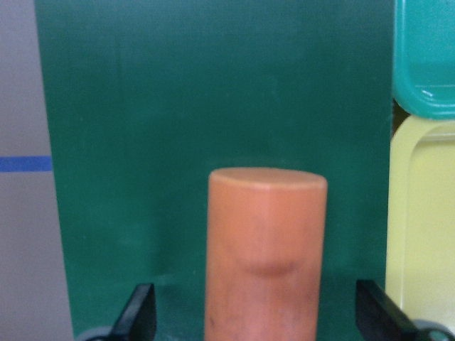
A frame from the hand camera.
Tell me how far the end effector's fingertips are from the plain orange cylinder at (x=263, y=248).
About 4.4 centimeters.
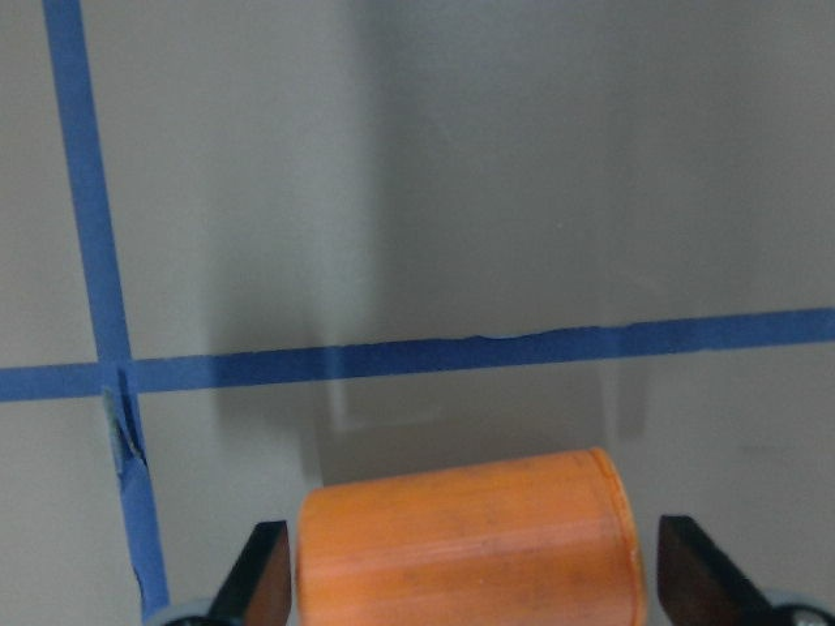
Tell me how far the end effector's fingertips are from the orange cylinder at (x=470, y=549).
About 1.6 centimeters.
